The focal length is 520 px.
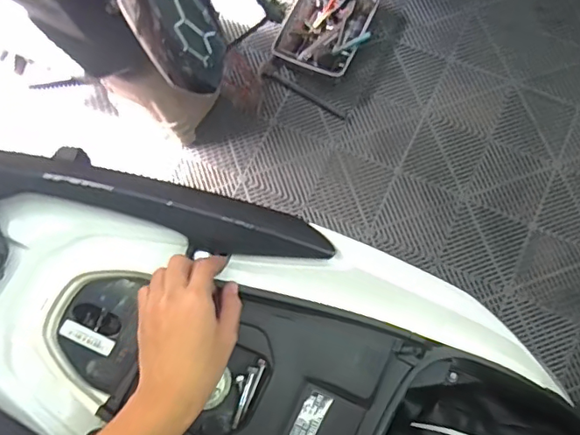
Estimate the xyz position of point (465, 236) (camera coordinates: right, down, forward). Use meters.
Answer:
(0.475, 0.052, 1.370)

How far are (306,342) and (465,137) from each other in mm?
1095

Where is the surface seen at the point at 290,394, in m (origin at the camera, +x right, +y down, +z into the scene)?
(0.002, 0.186, 0.543)

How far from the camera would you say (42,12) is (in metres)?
1.109

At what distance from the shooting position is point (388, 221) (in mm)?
1418

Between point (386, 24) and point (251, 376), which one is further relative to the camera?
point (386, 24)

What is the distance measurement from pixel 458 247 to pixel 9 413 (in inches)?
44.59

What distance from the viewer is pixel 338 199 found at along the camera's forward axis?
4.767ft

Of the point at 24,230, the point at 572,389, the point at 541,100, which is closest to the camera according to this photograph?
the point at 24,230

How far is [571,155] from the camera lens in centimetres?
140.6

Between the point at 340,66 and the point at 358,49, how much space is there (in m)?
0.091

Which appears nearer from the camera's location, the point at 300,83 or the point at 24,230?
the point at 24,230

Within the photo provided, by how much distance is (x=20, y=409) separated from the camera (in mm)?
485

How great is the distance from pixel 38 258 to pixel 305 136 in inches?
42.04

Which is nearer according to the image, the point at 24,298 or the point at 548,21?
the point at 24,298

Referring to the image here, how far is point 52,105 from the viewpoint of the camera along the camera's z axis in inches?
67.43

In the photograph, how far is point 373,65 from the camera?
1559 millimetres

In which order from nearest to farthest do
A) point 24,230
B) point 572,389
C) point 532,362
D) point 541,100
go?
point 24,230
point 532,362
point 572,389
point 541,100

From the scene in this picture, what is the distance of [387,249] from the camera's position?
1.392m

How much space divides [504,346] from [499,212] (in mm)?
856

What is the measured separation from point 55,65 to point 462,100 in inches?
47.03

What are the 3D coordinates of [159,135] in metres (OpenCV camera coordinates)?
(-0.368, -0.233, 1.569)

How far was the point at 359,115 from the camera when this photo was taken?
1.515 m
